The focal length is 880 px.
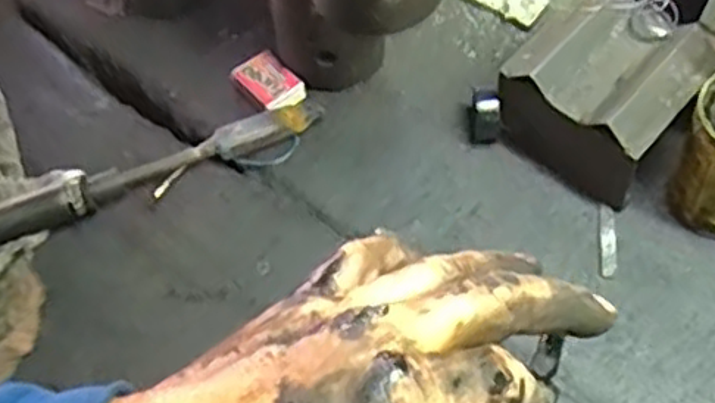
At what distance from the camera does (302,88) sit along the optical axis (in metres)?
0.72

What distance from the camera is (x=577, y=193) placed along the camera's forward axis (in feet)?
2.16

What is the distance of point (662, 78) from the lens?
0.60 m

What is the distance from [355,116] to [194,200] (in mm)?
144

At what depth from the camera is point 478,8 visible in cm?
75.7

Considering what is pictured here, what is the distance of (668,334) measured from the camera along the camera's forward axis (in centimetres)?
59.4

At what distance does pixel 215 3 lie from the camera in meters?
0.80

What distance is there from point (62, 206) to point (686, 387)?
0.46m

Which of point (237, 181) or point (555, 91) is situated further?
point (237, 181)

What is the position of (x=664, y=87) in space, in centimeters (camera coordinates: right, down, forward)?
(21.5, -8.0, 60.0)

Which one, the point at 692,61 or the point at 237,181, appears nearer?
the point at 692,61

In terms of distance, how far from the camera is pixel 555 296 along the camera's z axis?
28.8cm

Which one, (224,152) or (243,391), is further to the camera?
(224,152)

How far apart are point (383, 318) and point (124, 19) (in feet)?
2.02

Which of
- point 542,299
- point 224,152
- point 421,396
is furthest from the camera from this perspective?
point 224,152

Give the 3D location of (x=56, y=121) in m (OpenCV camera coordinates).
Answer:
(-0.253, -0.069, 0.755)

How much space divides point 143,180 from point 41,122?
0.436 ft

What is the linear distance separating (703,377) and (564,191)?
0.16 metres

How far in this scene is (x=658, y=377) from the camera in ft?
1.90

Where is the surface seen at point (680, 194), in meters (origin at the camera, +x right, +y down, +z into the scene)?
(0.232, -0.005, 0.621)

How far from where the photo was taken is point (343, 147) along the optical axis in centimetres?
69.8

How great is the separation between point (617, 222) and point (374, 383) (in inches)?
17.39

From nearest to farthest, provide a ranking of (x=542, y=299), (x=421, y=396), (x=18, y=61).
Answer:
(x=421, y=396)
(x=542, y=299)
(x=18, y=61)
